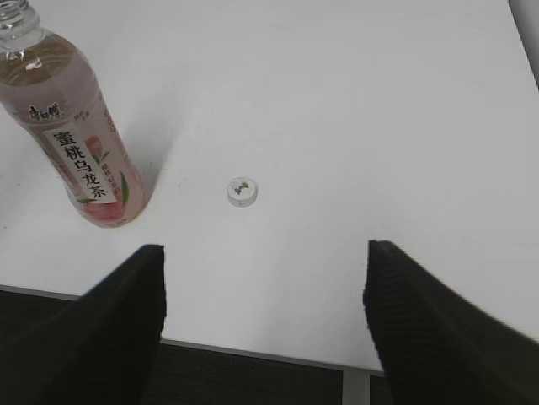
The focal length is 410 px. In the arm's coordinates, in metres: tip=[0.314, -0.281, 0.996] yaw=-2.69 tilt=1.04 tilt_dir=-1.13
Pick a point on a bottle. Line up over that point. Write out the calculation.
Bottle: at (88, 152)
Where the gripper would land: (256, 399)
Error right in the picture ≈ -0.126 m
Error up in the picture ≈ 0.153 m
Picture right, in the arm's axes = (cos(yaw), sin(yaw)) = (cos(-2.69), sin(-2.69)) = (-0.900, -0.436)
Picture up, in the arm's axes = (-sin(yaw), cos(yaw)) = (0.436, -0.900)
Move = error right · picture right + error up · picture up = -0.126 · (-0.900, -0.436) + 0.153 · (0.436, -0.900) = (0.180, -0.083) m
New position = tip + move = (0.314, -0.281) + (0.180, -0.083) = (0.494, -0.364) m
Length of the move = √(0.180² + (-0.083)²) = 0.198 m
Lined up already (within 0.02 m)? 0.198 ≥ 0.02, so no
